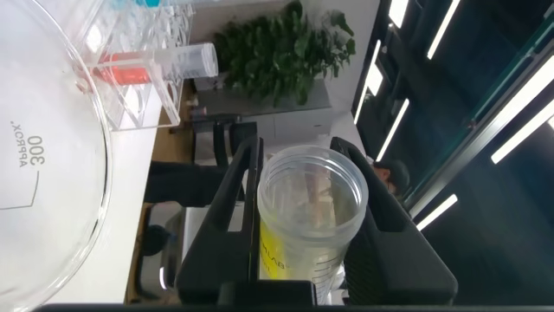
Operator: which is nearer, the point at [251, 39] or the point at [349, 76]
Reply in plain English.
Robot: The point at [251, 39] and the point at [349, 76] differ in depth, and the closer of them is the point at [251, 39].
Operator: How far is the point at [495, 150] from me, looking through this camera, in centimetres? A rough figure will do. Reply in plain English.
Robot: The image puts the point at [495, 150] at a depth of 292 centimeters.
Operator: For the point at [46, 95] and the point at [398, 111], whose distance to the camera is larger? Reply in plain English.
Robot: Checking the point at [46, 95] against the point at [398, 111], the farther from the camera turns out to be the point at [398, 111].
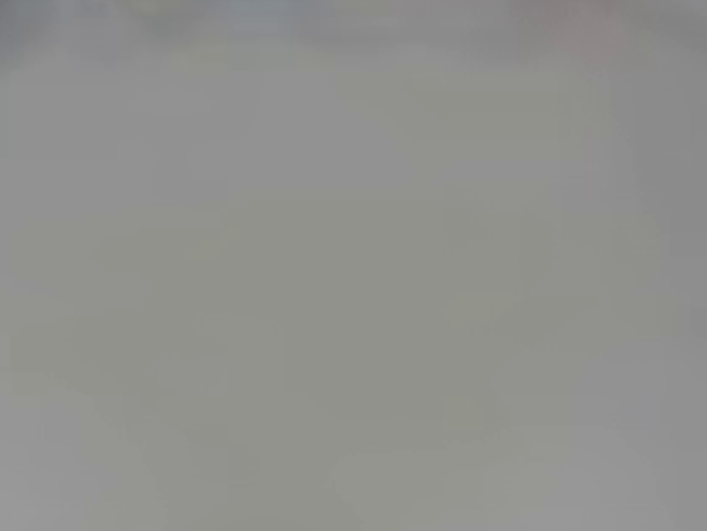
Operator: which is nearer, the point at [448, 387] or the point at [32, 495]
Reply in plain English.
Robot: The point at [448, 387] and the point at [32, 495] differ in depth, and the closer of them is the point at [32, 495].
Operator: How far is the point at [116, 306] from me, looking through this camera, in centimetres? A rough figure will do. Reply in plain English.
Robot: The image puts the point at [116, 306] at a depth of 33 centimeters.
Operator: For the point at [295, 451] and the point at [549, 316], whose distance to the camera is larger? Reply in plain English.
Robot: Checking the point at [295, 451] against the point at [549, 316], the farther from the camera turns out to be the point at [549, 316].
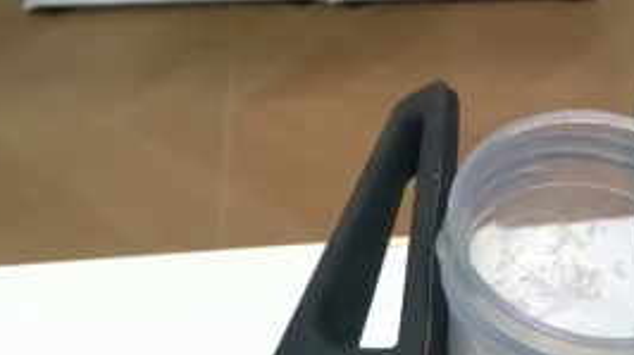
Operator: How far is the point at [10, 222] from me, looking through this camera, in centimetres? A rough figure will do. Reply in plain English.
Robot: The image puts the point at [10, 222] at a depth of 132 centimeters.
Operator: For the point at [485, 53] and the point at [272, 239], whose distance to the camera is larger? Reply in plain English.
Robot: Checking the point at [485, 53] against the point at [272, 239], the farther from the camera turns out to be the point at [485, 53].
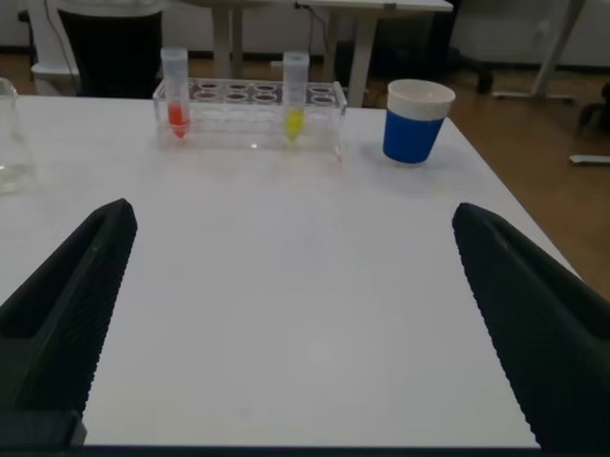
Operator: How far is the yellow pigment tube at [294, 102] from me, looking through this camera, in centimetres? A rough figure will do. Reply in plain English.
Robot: The image puts the yellow pigment tube at [294, 102] at a depth of 53 centimeters.
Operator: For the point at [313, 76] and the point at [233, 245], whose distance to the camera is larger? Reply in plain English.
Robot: Checking the point at [313, 76] against the point at [233, 245], the farther from the camera turns out to be the point at [313, 76].
